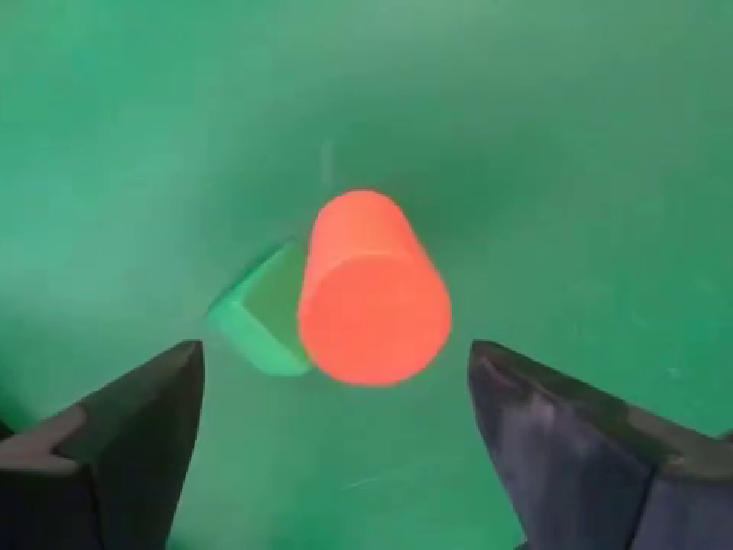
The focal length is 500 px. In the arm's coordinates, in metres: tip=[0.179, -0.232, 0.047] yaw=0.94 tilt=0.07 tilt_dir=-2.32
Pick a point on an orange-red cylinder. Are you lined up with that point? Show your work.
Orange-red cylinder: pixel (373, 287)
Going straight down, the gripper lands at: (342, 364)
Gap right in the picture ≈ 0.006 m
Gap up in the picture ≈ 0.019 m
Picture right, in the arm's axes = (cos(yaw), sin(yaw)) = (cos(0.94), sin(0.94)) = (0.590, 0.808)
Picture up, in the arm's axes = (-sin(yaw), cos(yaw)) = (-0.808, 0.590)
Move = gap right · picture right + gap up · picture up = 0.006 · (0.590, 0.808) + 0.019 · (-0.808, 0.590) = (-0.012, 0.016) m
Target = tip + move = (0.179, -0.232) + (-0.012, 0.016) = (0.167, -0.216) m
Length of the move = √((-0.012)² + 0.016²) = 0.02000 m
Lined up (within 0.02 m)? 0.02000 ≥ 0.02, so no
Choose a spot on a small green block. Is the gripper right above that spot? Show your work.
Small green block: pixel (260, 312)
Going straight down, the gripper lands at: (342, 364)
Gap right in the picture ≈ -0.027 m
Gap up in the picture ≈ -0.009 m (measured in the arm's xy plane; from this camera angle, the point appears above the landing spot)
Picture right, in the arm's axes = (cos(yaw), sin(yaw)) = (cos(0.94), sin(0.94)) = (0.590, 0.808)
Picture up, in the arm's axes = (-sin(yaw), cos(yaw)) = (-0.808, 0.590)
Move = gap right · picture right + gap up · picture up = -0.027 · (0.590, 0.808) + (-0.009) · (-0.808, 0.590) = (-0.009, -0.027) m
Target = tip + move = (0.179, -0.232) + (-0.009, -0.027) = (0.170, -0.259) m
Length of the move = √((-0.009)² + (-0.027)²) = 0.028 m
Lined up (within 0.02 m)? 0.028 ≥ 0.02, so no
